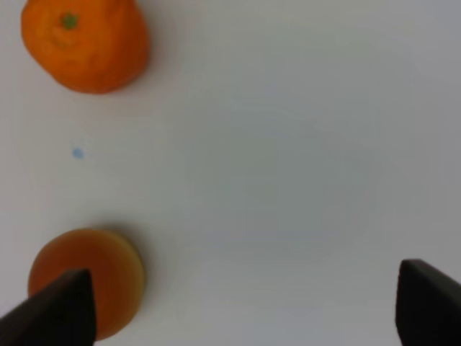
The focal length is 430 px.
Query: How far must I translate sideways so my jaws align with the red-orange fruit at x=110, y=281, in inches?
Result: left: 2.7 in
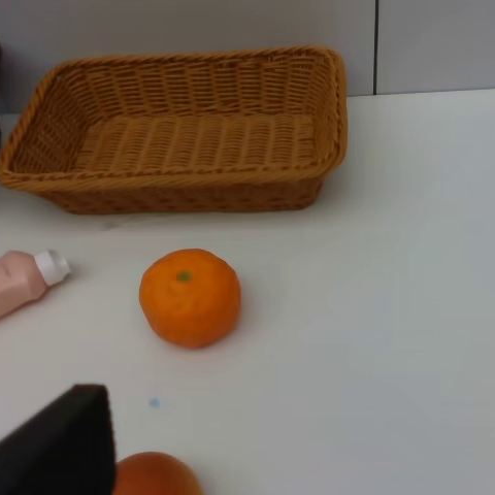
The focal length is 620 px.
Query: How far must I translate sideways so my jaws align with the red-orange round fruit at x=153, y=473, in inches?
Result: left: 3.4 in
